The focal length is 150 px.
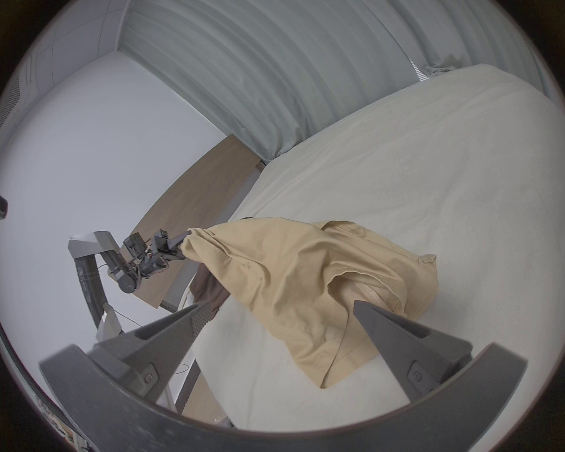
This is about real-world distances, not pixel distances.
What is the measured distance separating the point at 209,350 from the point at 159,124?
1593mm

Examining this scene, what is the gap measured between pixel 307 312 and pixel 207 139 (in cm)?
154.9

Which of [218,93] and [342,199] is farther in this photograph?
[218,93]

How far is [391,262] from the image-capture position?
16.6 cm

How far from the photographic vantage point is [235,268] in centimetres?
30.9

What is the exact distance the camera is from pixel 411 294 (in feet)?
0.47

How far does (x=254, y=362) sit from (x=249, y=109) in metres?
1.51

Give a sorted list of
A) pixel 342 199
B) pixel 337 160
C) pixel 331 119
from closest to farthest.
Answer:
pixel 342 199
pixel 337 160
pixel 331 119

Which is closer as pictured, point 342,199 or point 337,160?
point 342,199

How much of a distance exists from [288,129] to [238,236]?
3.765 ft

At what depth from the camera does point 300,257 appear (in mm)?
197

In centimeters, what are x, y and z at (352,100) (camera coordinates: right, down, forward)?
(46.5, -84.1, 78.0)

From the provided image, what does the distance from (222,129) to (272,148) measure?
537 mm

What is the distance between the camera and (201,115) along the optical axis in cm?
118.0

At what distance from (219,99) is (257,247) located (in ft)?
4.70

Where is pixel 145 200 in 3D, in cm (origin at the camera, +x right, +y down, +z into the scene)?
(-94.8, -18.0, 82.6)

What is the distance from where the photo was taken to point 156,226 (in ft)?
2.65

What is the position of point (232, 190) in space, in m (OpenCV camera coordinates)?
(-0.415, -0.300, 1.207)

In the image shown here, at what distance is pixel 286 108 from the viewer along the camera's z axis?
96.4 cm

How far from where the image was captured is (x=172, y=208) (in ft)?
2.93

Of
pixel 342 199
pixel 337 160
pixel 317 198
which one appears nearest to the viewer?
pixel 342 199

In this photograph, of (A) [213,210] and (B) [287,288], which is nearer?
(B) [287,288]

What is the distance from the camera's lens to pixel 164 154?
94.7 centimetres
